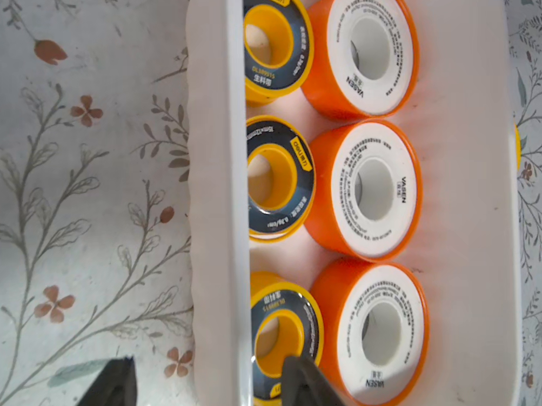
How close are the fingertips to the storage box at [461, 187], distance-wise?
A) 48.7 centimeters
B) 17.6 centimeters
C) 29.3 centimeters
B)

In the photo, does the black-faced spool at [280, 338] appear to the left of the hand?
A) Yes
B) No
B)

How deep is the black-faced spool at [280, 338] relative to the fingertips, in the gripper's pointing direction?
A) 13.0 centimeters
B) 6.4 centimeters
B)

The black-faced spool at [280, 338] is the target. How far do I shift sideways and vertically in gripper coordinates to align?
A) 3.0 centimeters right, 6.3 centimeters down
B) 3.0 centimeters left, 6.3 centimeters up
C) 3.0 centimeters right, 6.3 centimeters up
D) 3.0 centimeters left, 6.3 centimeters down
A)

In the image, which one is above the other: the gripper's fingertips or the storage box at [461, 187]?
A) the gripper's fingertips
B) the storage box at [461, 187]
B)

